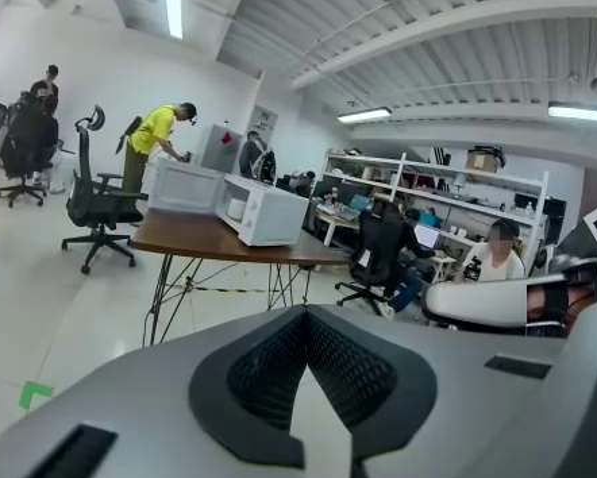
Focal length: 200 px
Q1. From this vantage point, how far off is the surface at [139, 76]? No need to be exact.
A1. About 2.1 m.

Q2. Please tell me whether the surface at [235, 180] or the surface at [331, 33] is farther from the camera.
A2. the surface at [331, 33]

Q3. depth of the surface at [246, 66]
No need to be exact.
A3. Roughly 2.8 m.

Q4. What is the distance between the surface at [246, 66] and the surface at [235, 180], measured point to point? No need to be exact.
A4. That's roughly 3.4 m.

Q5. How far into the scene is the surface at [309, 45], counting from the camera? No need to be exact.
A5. Roughly 2.0 m.

